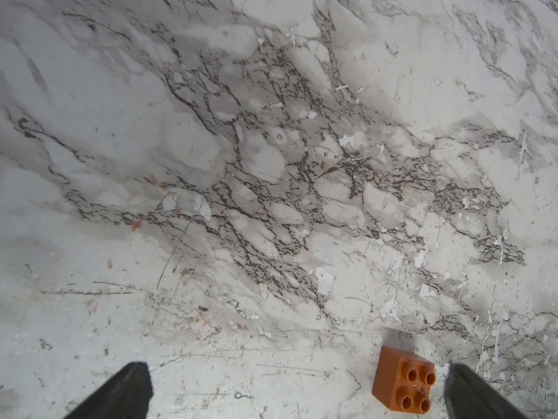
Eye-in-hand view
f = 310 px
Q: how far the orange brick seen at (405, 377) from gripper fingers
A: Distance is 13cm.
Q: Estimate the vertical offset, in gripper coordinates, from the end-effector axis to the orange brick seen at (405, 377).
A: Go 9cm down.
